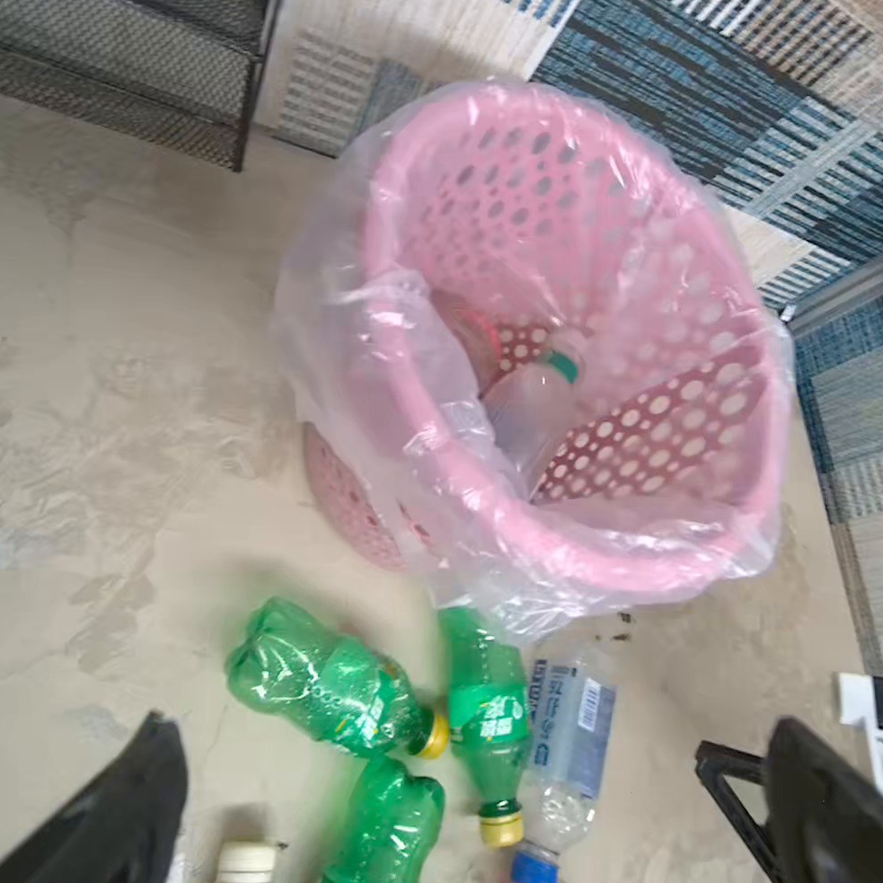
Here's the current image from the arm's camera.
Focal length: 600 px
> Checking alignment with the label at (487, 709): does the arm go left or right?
right
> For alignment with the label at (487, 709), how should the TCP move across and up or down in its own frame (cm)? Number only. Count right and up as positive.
(1.1, -28.0)
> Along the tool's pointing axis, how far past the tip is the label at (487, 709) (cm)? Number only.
22.5
